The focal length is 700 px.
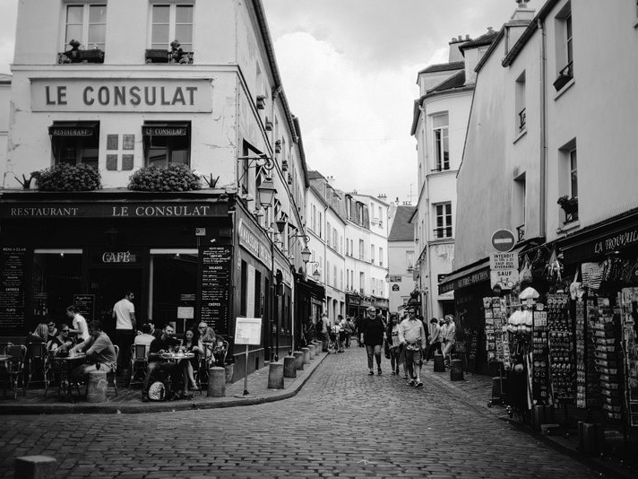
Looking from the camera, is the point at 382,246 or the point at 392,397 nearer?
the point at 392,397

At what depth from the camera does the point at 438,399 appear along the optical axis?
44.4 feet

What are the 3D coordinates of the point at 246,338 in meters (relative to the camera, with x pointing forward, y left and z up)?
(13.54, 1.40, -1.92)

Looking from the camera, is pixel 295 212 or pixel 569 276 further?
pixel 295 212

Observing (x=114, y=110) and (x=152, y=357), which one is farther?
(x=114, y=110)

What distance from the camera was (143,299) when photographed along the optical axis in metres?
16.0

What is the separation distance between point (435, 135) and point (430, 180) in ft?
6.86

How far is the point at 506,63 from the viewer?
18.5 m

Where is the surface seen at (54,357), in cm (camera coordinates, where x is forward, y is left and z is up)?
(1213, 458, -204)

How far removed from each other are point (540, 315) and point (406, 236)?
5877 centimetres

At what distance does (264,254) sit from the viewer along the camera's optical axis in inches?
856

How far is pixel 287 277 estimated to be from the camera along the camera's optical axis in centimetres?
2972

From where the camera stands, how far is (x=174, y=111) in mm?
16458

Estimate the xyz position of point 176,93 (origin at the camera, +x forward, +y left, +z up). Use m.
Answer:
(16.46, 3.34, 3.42)

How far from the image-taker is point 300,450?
304 inches

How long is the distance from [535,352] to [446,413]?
243cm

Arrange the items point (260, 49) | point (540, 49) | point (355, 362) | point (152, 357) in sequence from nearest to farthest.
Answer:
point (152, 357) → point (540, 49) → point (260, 49) → point (355, 362)

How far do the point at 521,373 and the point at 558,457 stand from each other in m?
2.31

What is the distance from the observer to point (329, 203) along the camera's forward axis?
52682mm

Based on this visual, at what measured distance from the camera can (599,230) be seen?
11321 millimetres

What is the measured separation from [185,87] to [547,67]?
833 centimetres

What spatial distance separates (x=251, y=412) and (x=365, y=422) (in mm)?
2204

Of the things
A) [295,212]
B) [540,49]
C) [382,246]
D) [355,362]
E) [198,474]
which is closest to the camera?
[198,474]
